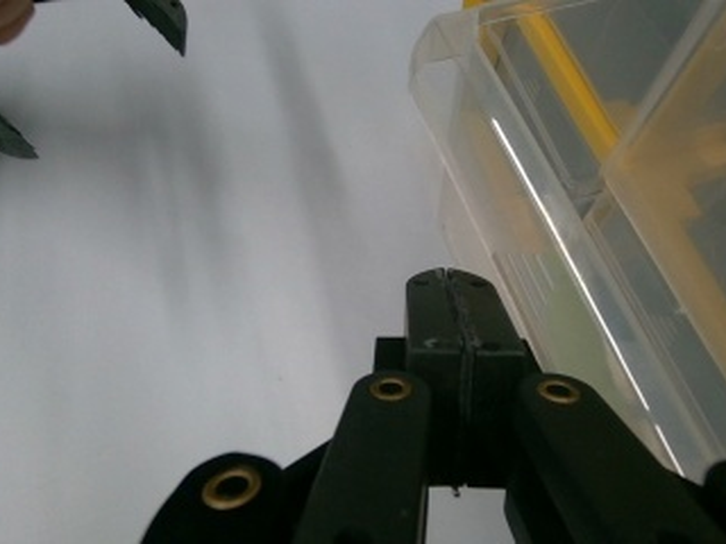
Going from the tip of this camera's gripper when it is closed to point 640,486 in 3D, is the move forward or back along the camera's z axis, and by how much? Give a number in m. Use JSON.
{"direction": "back", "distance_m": 0.059}

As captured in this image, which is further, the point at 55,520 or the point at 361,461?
the point at 55,520

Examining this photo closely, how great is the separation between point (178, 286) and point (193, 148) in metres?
0.102

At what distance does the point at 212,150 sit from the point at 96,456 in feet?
0.646

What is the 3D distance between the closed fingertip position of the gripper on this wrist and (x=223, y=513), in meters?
0.068

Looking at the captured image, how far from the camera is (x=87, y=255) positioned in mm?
310

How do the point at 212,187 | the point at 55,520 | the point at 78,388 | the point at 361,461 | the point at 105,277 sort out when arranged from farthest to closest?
the point at 212,187 → the point at 105,277 → the point at 78,388 → the point at 55,520 → the point at 361,461

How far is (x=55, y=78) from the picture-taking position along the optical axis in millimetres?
371

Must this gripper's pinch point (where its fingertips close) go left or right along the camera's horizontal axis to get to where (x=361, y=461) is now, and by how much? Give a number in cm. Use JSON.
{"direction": "left", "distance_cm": 1.7}

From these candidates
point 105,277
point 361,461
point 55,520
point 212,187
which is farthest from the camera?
point 212,187

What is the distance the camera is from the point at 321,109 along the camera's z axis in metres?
0.352

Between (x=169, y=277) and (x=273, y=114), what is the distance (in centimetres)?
13.6

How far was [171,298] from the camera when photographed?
29.7cm

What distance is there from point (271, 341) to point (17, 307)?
0.150m

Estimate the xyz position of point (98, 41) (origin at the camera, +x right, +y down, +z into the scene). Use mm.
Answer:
(-199, -175, 386)

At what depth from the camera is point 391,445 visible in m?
0.062

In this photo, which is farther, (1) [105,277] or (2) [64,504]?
(1) [105,277]

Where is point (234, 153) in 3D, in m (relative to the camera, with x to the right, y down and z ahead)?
(-0.086, -0.080, 0.339)

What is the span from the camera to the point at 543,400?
6.9 cm

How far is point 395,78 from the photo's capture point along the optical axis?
0.363 metres

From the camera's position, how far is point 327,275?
299mm

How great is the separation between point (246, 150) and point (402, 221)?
4.66 inches

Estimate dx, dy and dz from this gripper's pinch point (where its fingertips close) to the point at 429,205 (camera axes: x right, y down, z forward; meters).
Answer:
(0.027, -0.050, 0.206)

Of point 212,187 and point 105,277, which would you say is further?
point 212,187

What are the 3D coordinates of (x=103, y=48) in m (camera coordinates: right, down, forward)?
(-0.194, -0.168, 0.382)

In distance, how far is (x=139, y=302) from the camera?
0.296 meters
